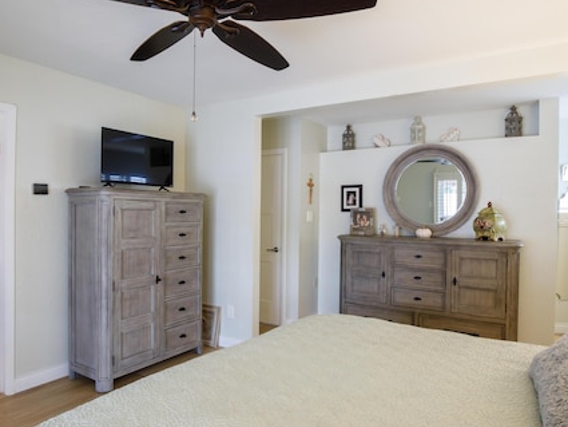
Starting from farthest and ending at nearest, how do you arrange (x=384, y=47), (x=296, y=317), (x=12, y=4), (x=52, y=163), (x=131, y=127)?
1. (x=296, y=317)
2. (x=131, y=127)
3. (x=52, y=163)
4. (x=384, y=47)
5. (x=12, y=4)

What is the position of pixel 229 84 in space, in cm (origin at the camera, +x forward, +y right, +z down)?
(339, -46, -106)

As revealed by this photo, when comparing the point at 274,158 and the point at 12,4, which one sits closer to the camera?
the point at 12,4

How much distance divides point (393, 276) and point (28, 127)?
3.28 metres

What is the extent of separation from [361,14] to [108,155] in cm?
214

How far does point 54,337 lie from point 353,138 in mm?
3591

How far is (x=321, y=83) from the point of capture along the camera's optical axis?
3.33 m

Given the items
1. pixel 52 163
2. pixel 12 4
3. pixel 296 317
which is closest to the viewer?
pixel 12 4

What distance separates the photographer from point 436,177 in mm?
4275

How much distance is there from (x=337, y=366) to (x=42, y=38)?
2.53 metres

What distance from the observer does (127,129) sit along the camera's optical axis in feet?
12.0

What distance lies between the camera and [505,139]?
397 cm

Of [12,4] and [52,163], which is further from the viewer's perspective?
[52,163]

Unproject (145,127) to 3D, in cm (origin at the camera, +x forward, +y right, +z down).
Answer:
(383, -131, -80)

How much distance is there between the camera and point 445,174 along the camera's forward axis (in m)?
4.24

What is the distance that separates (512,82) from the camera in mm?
2764

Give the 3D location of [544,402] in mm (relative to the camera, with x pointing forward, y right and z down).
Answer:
(1245, 768, 557)

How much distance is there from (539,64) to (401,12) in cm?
108

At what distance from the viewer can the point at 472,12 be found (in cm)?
218

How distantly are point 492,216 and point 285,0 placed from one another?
3086mm

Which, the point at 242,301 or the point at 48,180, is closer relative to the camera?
the point at 48,180

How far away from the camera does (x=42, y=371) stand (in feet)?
10.00

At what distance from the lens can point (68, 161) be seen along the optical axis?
3.20 meters
